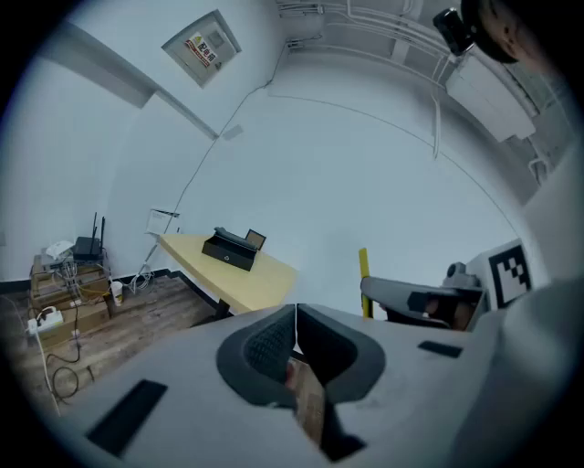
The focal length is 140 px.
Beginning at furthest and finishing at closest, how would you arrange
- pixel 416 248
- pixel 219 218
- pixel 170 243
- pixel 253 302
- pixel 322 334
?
pixel 219 218, pixel 416 248, pixel 170 243, pixel 253 302, pixel 322 334

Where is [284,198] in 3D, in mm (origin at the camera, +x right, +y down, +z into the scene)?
(-58, -248, 967)

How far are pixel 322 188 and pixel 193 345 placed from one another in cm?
96.9

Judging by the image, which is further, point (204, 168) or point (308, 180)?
point (204, 168)

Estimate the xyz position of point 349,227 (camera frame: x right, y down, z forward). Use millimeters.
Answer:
(377, -41, 862)

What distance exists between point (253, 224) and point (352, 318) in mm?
1001

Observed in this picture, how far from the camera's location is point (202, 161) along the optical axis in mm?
1026

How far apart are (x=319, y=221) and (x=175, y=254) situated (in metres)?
0.805

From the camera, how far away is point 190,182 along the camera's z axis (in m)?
1.025

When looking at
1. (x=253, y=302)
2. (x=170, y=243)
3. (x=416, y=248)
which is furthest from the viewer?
(x=416, y=248)

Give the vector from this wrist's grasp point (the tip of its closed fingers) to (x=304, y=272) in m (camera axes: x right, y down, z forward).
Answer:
(0.074, 0.217, 0.811)

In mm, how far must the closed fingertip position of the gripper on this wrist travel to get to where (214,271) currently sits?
470

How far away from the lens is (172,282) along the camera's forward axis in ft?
3.480

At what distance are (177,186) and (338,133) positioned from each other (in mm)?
1368

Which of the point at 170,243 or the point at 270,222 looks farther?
the point at 270,222

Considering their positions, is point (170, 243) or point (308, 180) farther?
point (308, 180)

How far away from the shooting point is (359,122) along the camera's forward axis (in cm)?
85.2

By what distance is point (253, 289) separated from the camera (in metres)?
0.475

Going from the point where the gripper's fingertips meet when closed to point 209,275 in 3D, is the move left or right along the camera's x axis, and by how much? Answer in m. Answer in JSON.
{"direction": "left", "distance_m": 0.291}

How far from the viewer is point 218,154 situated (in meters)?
1.104

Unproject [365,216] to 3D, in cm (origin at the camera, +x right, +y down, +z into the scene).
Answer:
(48.1, -11.4, 84.1)

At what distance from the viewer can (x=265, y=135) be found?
1017 millimetres

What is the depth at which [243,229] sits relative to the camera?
40.48 inches

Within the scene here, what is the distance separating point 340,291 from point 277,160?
1.056 m

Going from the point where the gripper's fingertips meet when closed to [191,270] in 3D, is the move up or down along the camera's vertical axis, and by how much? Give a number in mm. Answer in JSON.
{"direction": "down", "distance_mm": 75}

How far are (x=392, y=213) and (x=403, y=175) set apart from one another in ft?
0.985

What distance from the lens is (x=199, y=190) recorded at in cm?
113.2
